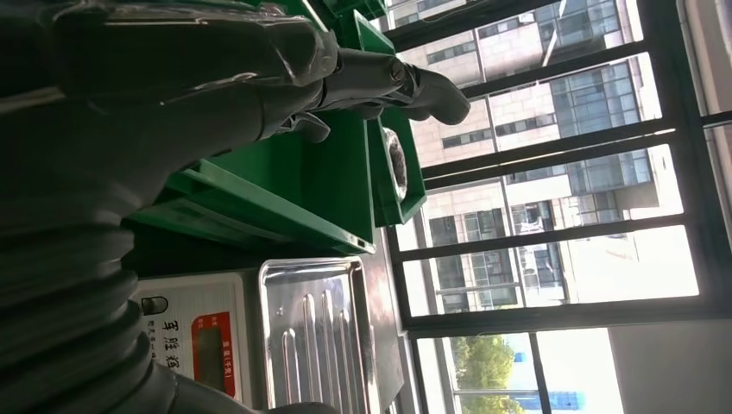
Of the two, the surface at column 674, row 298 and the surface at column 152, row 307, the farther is the surface at column 674, row 298.
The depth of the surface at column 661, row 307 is 1.8 m.
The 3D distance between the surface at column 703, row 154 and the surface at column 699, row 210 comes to 0.3 m.
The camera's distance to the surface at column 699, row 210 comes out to 1.7 m.
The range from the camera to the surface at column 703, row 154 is 1.7 m.
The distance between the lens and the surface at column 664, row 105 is 1.8 m.
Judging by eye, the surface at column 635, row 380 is 1.9 m from the camera.
